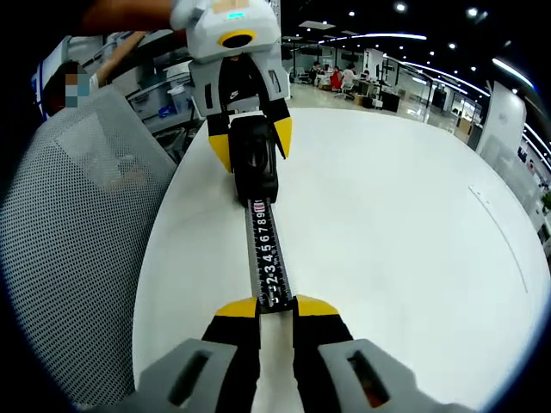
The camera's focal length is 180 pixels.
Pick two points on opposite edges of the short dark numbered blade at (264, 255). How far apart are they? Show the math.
Real span ≈ 2.4 cm
Edge pixels: (252, 258), (280, 252)
Apparent span = √((280 − 252)² + (258 − 252)²) = 29 px
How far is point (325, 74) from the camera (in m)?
4.14
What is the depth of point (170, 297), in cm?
12.6
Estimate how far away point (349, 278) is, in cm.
13.9
